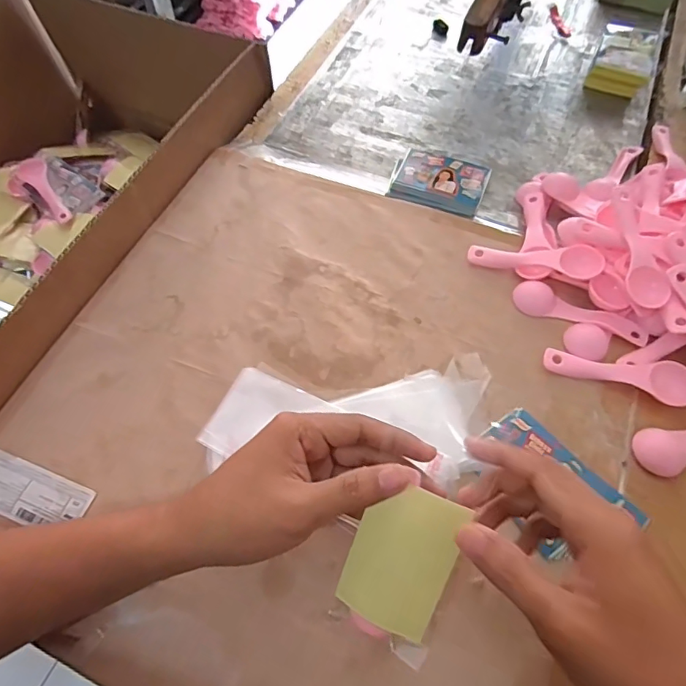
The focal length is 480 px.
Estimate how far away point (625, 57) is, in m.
0.566
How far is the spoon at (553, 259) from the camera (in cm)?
42.7
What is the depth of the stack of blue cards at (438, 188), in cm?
50.3
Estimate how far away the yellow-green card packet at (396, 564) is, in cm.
28.9
